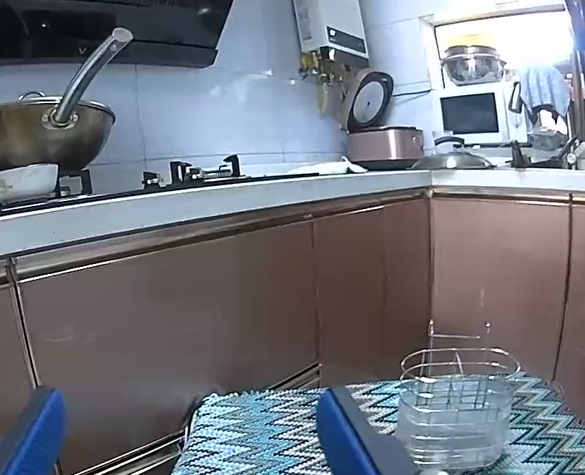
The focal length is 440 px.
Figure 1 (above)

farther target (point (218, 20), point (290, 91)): Point (290, 91).
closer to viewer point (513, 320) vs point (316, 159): Point (513, 320).
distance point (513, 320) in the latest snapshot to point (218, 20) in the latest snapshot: 4.0 feet.
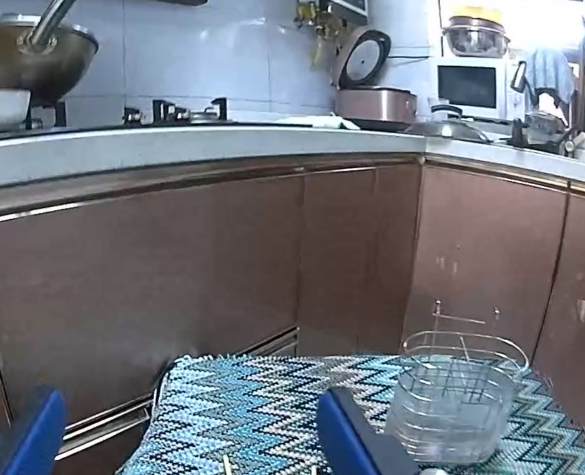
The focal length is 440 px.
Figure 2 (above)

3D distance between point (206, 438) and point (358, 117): 4.6 feet.
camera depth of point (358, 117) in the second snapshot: 5.4 feet.
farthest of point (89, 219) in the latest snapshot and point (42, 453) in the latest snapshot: Point (89, 219) in the latest snapshot.
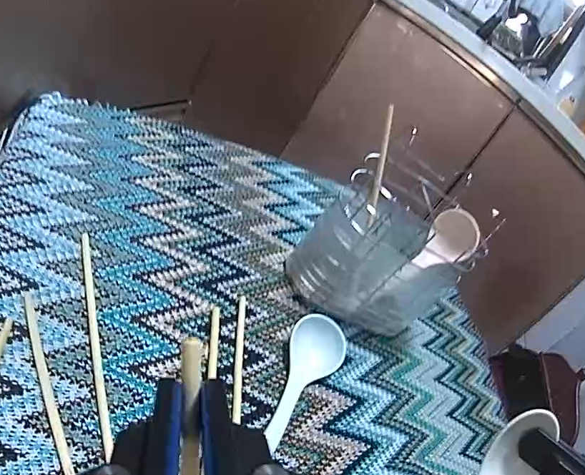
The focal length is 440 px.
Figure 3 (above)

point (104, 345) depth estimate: 0.9 feet.
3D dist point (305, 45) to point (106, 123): 2.0 feet.
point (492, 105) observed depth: 3.3 feet.
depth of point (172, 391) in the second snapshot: 1.8 feet.
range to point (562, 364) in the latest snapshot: 2.7 feet.
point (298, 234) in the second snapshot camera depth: 2.7 feet.
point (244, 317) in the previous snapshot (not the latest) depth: 2.4 feet.
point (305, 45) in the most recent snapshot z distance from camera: 3.0 feet.
